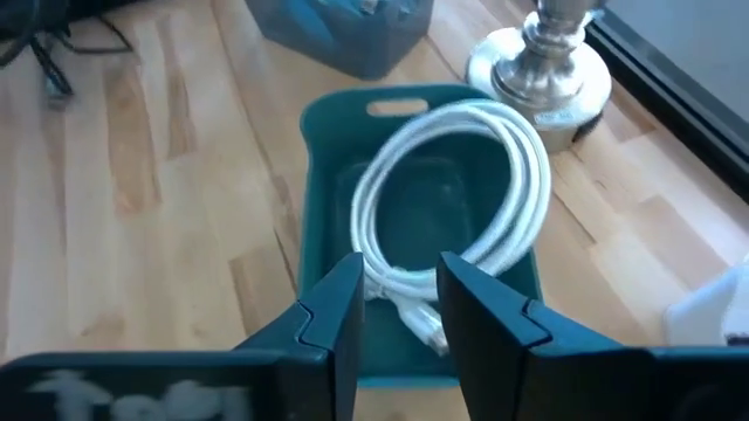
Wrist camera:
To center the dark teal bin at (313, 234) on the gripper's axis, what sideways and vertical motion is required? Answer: Left 53 millimetres, down 56 millimetres
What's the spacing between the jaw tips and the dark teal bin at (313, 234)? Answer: Around 171 millimetres
